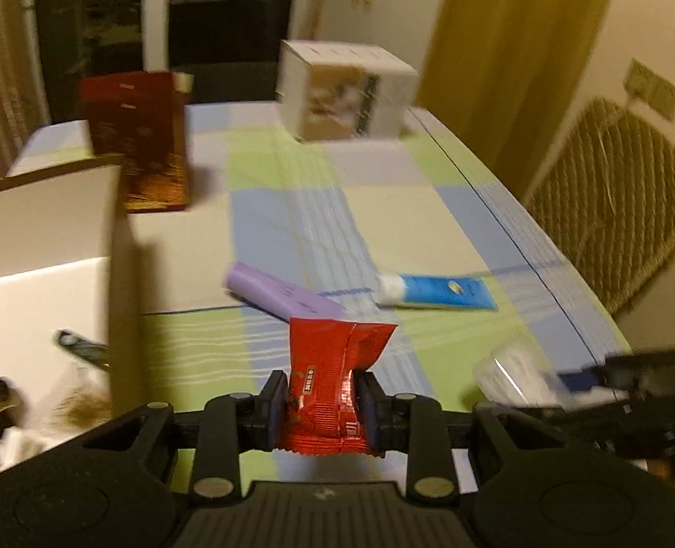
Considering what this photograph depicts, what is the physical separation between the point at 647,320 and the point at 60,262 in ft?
3.68

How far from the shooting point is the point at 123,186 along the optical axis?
0.28m

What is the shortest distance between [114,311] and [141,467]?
0.17 metres

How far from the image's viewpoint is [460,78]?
0.73 meters

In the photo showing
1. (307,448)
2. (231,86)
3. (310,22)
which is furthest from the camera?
(231,86)

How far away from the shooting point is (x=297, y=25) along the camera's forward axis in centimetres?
139.7

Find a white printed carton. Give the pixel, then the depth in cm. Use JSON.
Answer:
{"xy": [346, 98], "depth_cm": 52.5}

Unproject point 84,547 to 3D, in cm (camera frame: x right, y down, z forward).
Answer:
(-3.8, 4.1, 3.6)

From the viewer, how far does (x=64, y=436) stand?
206mm

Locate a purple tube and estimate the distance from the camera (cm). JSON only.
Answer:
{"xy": [283, 297], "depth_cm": 32.7}

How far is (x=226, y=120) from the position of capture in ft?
1.88

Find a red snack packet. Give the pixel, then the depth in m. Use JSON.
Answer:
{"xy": [328, 386], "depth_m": 0.140}

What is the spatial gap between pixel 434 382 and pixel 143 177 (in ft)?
1.17

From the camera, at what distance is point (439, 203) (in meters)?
0.51

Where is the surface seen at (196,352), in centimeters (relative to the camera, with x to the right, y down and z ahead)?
(-11.6, 6.5, 29.3)

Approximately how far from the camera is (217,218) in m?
0.41

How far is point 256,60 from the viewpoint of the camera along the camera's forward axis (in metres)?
1.53

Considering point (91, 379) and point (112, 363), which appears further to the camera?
point (91, 379)

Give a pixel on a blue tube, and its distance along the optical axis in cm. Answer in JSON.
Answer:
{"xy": [437, 292], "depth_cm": 36.5}

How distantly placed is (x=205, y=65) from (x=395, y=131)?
51.98 inches

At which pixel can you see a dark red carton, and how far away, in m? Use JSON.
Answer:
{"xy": [141, 138], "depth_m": 0.325}

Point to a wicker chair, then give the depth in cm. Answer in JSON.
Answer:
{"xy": [621, 199], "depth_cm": 70.2}
